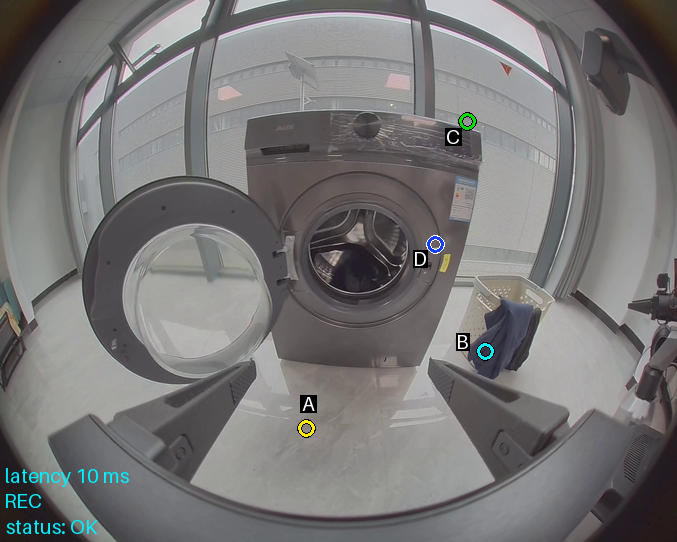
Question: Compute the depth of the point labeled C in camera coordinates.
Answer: 82.3 cm

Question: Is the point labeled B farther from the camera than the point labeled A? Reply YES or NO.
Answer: YES

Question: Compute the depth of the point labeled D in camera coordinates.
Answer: 44.8 cm

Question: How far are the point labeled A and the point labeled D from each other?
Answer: 67.5 cm

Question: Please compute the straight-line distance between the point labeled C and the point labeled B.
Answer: 133.6 cm

